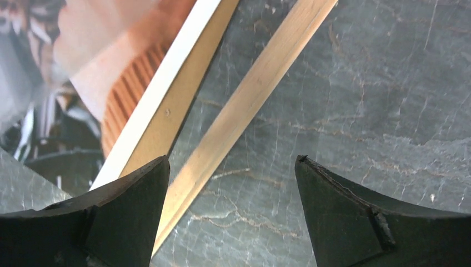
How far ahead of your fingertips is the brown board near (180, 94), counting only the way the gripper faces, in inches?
2.5 inches
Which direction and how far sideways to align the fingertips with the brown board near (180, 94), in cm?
left 4.1 centimeters
